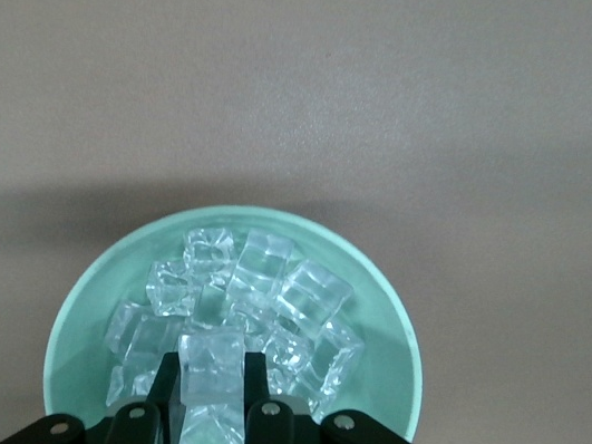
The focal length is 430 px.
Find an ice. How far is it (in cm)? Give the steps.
Position in the image: (211, 355)
Edges: (210, 331), (214, 403)
Apparent size = sqrt((214 - 210)**2 + (403 - 331)**2) = 72 px
Real size ~ 2.5 cm
Depth = focal length * real size / apparent size = 430 * 2.5 / 72 = 14.9 cm
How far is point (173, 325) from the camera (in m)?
0.175
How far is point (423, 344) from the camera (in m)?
0.202
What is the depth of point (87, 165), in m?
0.193
